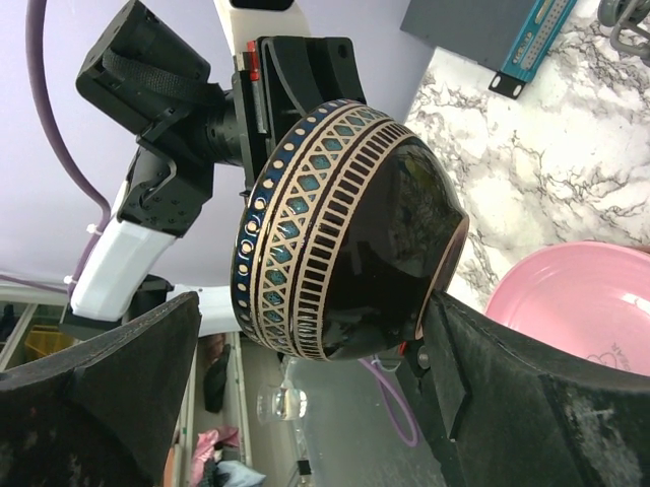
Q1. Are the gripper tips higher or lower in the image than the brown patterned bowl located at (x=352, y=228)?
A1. lower

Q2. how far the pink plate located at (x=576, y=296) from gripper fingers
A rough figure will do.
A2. approximately 0.25 m

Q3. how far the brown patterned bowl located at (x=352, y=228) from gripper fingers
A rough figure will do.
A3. approximately 0.04 m

